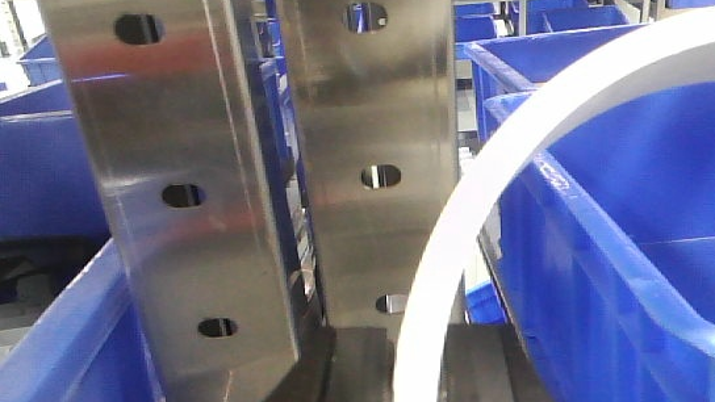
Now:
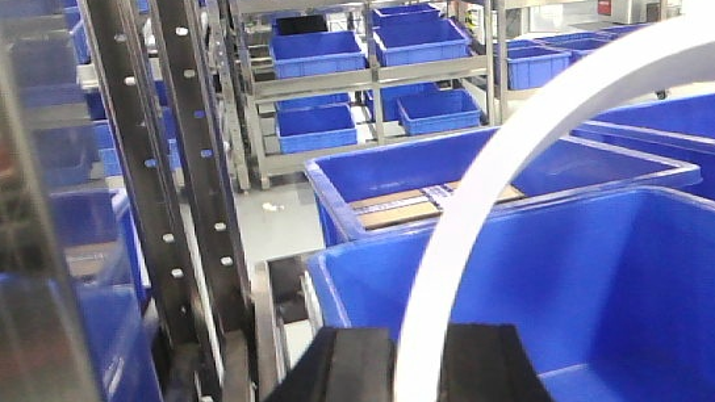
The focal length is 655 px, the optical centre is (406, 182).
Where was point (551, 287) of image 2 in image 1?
[711, 156]
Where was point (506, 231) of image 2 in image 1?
[672, 96]
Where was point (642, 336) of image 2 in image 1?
out of view
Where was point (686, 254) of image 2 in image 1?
out of view
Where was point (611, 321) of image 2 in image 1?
out of view
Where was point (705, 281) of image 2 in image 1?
out of view
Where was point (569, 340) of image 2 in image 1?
out of view
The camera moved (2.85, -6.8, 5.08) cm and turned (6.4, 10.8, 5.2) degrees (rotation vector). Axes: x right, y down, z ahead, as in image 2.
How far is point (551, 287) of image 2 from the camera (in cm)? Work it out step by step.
Match in image 1: (711, 156)
Lens distortion: small
Without the rotation = (711, 156) rotated by (-6.4, -10.8, -5.2) degrees = (571, 208)
Shift in y = 208 - 287 = -79 px
Pixels from centre = 208 - 182 = 26 px
Depth = (focal length × move down - pixels from centre × move ahead) / shift = (655 × (-6.8) - 26 × 5.08) / (-79) = (-4454 - 132.08) / (-79) = -4586.08 / (-79) = 58.1 cm
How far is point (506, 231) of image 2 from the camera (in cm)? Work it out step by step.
Match in image 1: (672, 96)
Lens distortion: small
Without the rotation = (672, 96) rotated by (-6.4, -10.8, -5.2) degrees = (530, 156)
Shift in y = 156 - 231 = -75 px
Pixels from centre = 156 - 182 = -26 px
Depth = (focal length × move down - pixels from centre × move ahead) / shift = (655 × (-6.8) - (-26) × 5.08) / (-75) = (-4454 - (-132.08)) / (-75) = -4321.92 / (-75) = 57.6 cm
